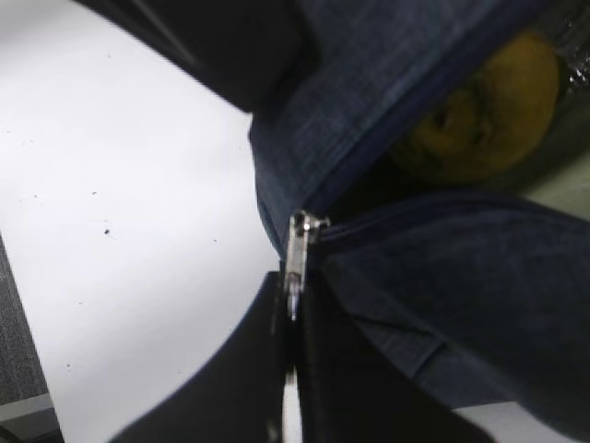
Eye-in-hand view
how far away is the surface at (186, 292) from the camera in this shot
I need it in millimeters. 276mm
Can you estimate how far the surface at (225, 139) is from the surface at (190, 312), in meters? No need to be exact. 0.12m
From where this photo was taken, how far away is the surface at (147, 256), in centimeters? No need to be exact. 29cm
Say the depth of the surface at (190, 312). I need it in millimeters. 270mm
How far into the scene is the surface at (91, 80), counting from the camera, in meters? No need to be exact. 0.37m
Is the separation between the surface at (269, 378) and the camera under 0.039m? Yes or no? no
